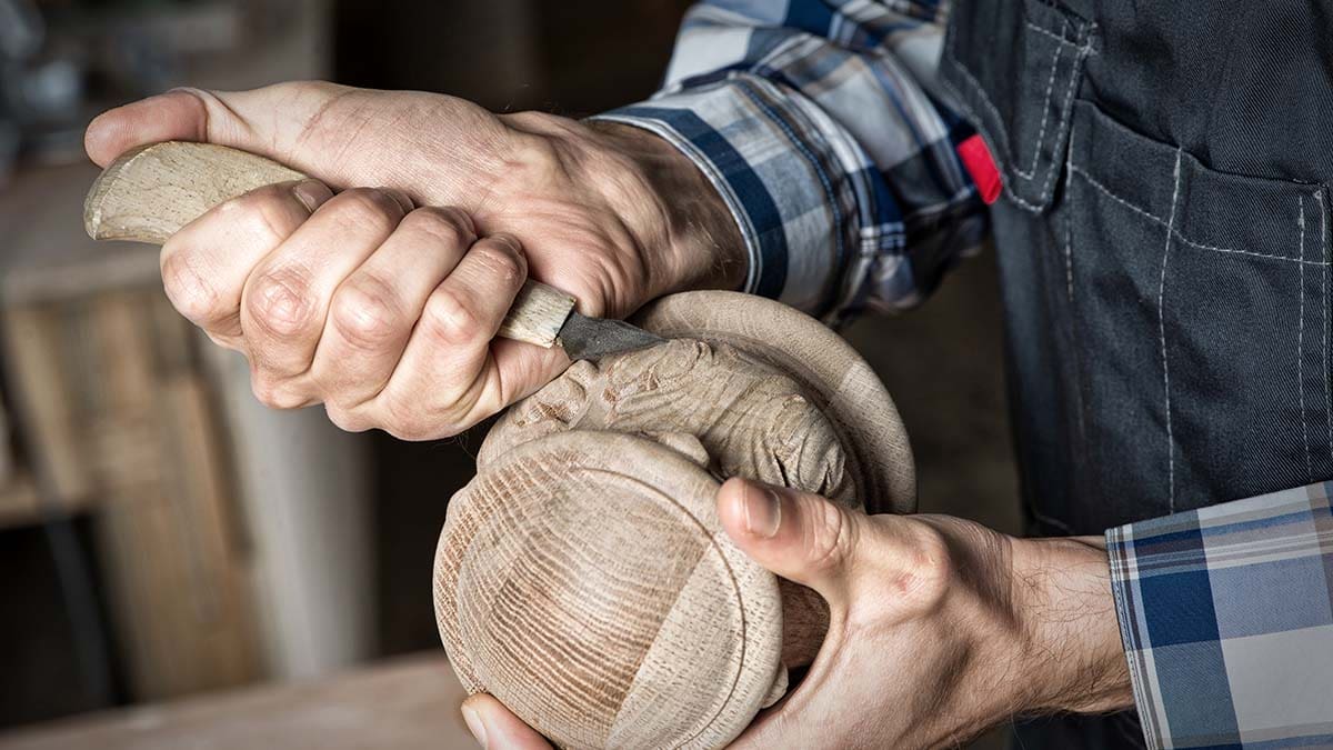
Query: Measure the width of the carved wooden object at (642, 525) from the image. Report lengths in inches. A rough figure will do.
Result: 4
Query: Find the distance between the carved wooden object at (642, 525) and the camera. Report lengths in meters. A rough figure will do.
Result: 0.45
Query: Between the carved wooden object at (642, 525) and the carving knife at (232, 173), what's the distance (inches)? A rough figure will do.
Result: 6
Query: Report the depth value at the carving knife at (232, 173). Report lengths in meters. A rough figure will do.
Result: 0.48
